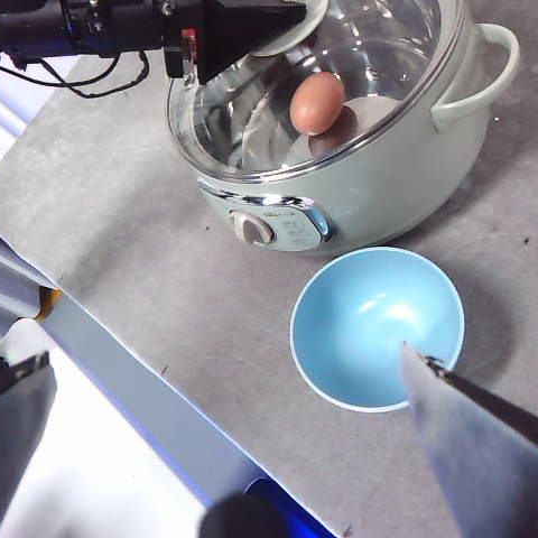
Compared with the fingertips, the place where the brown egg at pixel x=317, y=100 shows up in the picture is higher.
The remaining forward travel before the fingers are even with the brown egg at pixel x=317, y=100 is 333 mm.
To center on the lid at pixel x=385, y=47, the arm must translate right.
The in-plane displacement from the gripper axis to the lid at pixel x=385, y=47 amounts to 135 mm right and 91 mm up.
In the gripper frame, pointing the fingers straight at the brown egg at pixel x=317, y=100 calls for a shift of 72 mm right and 50 mm up.
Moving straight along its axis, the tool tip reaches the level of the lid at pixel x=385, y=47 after 371 mm.
